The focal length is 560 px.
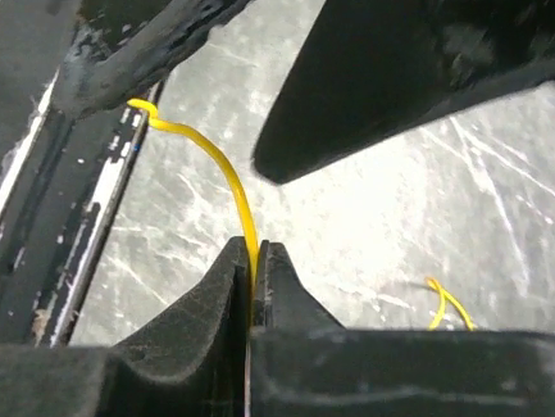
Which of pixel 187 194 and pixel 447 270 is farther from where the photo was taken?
pixel 447 270

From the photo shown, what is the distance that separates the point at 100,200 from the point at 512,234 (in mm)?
314

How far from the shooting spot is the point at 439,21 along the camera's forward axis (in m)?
0.14

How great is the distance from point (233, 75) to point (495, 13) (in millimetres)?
302

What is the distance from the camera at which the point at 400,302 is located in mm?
410

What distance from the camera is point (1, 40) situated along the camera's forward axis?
37.6 cm

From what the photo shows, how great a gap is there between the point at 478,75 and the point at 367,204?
0.953 ft

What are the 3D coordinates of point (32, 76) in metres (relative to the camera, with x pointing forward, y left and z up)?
(0.376, 0.167, 0.090)

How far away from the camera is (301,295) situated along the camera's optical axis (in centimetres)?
10.1

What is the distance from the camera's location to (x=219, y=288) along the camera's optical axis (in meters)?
0.10

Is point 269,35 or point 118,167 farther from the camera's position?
point 269,35

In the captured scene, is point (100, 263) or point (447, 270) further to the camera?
point (447, 270)

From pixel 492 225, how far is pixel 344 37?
330 millimetres

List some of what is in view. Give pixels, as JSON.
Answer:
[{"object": "thin yellow cable", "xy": [226, 172]}]

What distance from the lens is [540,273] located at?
1.444 feet

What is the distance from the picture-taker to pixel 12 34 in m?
0.38

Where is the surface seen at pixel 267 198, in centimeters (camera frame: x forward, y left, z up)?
(40.2, 0.7, 0.8)

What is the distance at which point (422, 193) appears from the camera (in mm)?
430
